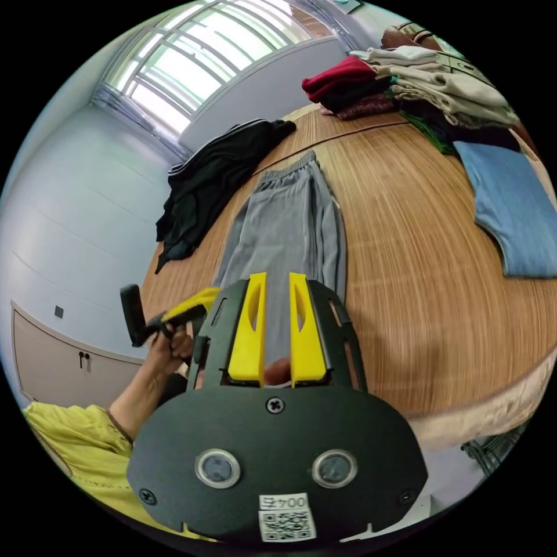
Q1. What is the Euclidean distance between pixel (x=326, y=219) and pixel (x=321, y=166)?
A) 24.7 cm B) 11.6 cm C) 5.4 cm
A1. A)

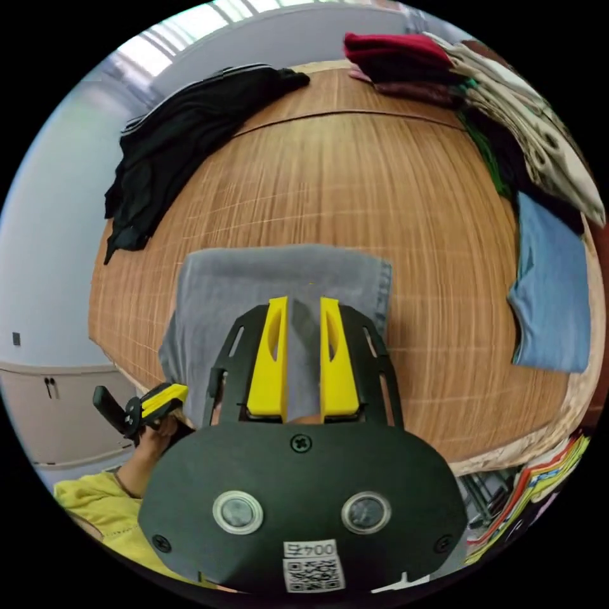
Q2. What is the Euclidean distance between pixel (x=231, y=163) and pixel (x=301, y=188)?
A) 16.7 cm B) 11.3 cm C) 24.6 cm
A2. C)

